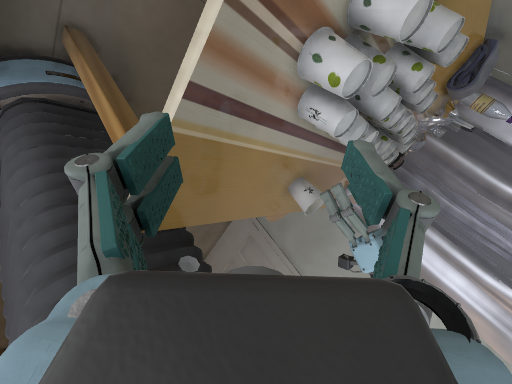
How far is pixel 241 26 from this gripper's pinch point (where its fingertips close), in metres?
0.20

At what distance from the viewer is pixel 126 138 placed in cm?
10.0

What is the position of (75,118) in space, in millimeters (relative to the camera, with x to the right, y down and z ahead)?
(-468, -190, 622)

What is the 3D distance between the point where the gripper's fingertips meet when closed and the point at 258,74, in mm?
229

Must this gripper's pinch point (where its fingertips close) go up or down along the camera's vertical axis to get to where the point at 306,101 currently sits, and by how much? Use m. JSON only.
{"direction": "up", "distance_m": 0.132}

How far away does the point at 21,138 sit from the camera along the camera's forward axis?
1.720ft

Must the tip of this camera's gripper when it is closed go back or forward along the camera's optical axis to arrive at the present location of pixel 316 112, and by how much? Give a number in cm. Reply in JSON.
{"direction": "forward", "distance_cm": 25.7}

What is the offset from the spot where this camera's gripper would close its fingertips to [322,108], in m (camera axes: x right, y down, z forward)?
(0.103, -0.115, 0.249)

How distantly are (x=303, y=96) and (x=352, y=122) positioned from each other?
9.3 cm

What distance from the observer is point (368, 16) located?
31.3 cm

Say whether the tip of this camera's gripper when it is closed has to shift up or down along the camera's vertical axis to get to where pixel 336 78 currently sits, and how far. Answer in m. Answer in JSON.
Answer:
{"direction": "up", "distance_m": 0.128}

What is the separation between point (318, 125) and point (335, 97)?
0.05 m

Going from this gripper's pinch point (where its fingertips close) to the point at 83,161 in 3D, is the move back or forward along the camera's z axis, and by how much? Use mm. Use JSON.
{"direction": "back", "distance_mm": 48}

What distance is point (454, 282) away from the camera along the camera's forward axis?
1.09 m

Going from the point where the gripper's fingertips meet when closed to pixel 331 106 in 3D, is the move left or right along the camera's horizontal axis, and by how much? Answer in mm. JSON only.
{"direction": "right", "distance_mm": 115}

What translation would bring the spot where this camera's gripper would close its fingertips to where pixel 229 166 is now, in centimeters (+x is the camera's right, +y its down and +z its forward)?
(-4.8, -2.7, 28.5)

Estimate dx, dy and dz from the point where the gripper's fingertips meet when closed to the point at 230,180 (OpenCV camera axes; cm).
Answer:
(-5.0, -0.4, 31.6)

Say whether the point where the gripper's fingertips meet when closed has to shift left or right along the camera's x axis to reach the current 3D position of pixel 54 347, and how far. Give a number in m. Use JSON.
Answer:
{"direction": "left", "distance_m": 0.033}

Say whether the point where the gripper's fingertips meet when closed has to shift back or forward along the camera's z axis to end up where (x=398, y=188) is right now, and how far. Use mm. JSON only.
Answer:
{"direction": "back", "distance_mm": 33}

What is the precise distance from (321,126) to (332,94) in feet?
0.17
